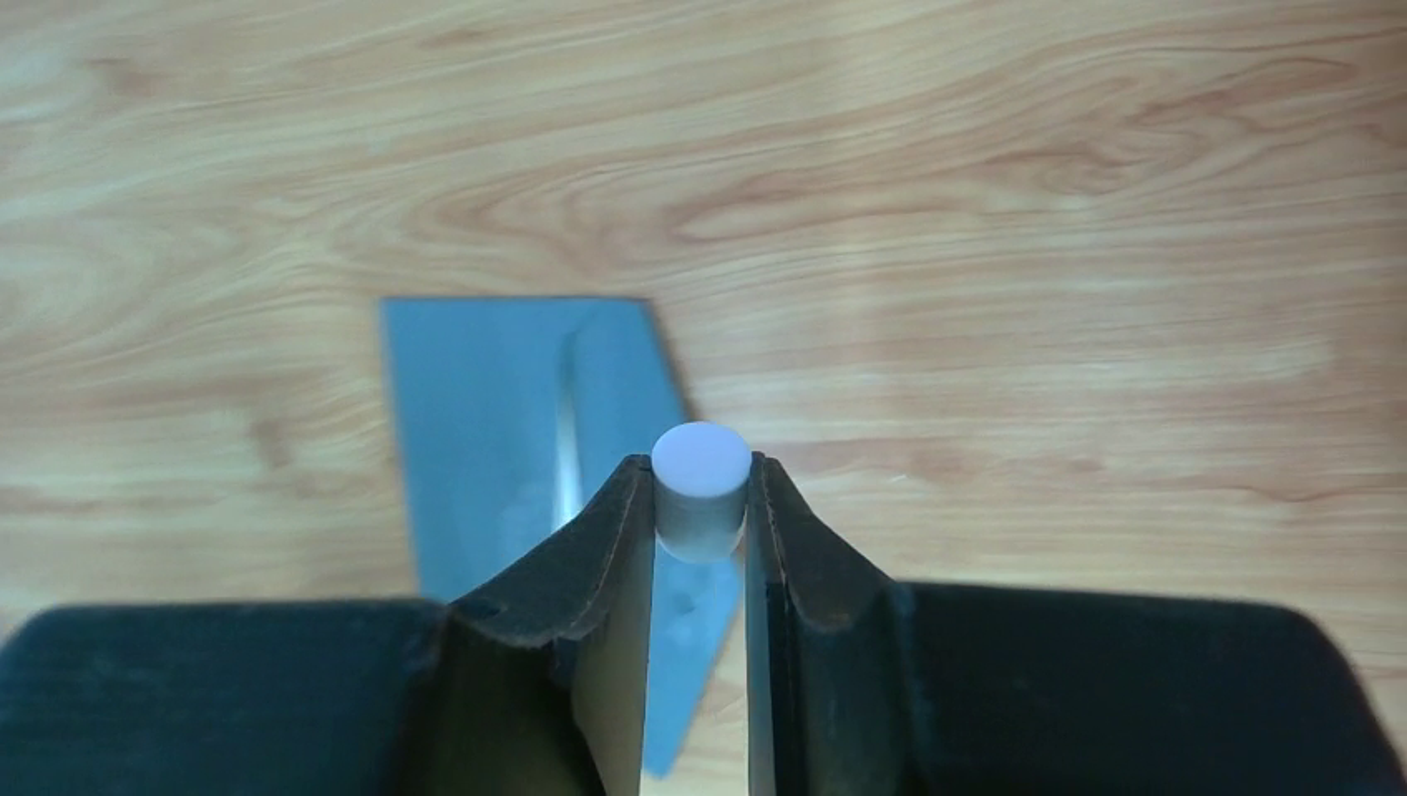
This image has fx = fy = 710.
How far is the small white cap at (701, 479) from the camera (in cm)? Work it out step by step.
Real span ≈ 2.8 cm
Edges: (701, 422), (701, 561)
Span in the image = 561 - 422 = 139 px
Depth = focal length × real span / span in the image = 710 × 2.8 / 139 = 14.3 cm
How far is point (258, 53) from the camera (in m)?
0.307
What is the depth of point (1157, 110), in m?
0.216
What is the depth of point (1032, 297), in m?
0.238
